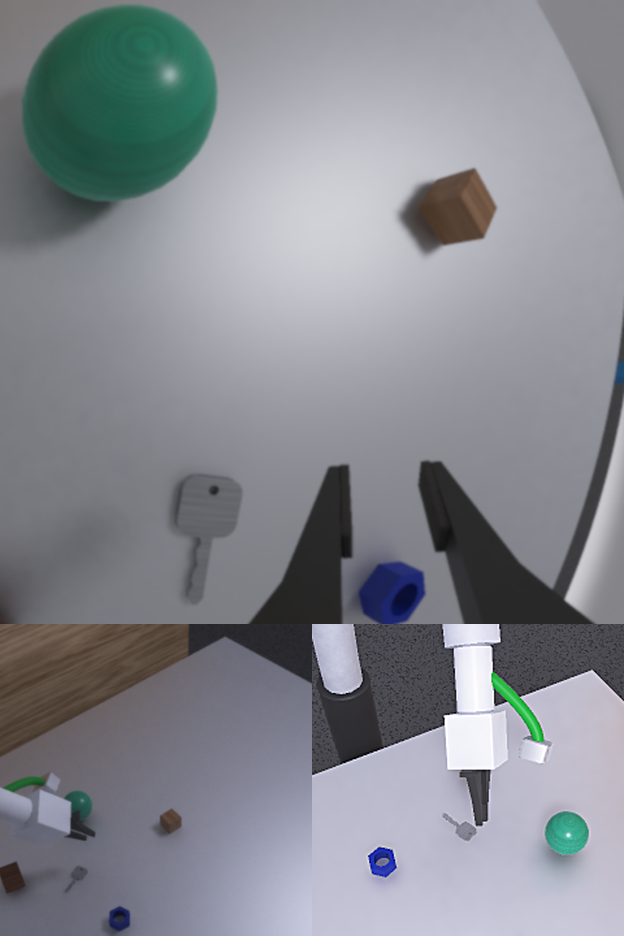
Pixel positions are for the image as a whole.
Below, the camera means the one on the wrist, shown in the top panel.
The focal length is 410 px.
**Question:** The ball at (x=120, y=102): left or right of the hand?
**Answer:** left

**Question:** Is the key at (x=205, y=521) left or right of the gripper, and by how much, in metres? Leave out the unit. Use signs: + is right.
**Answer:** -0.059

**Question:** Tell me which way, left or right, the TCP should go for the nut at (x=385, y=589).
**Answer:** right

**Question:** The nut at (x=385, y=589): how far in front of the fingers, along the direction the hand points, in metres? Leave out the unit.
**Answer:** 0.045

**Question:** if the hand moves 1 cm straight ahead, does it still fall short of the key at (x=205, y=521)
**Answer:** yes

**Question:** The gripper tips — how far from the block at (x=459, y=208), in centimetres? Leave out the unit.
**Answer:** 14.9

